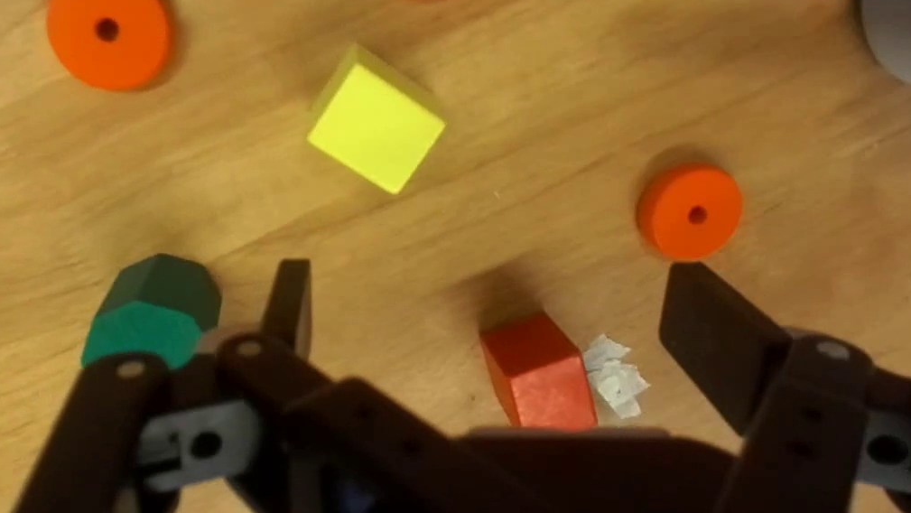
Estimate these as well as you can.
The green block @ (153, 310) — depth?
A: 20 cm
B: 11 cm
A

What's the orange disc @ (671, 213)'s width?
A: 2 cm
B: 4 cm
B

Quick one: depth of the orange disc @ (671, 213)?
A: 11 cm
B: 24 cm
B

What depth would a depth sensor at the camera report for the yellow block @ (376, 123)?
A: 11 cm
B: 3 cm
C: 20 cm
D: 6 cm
C

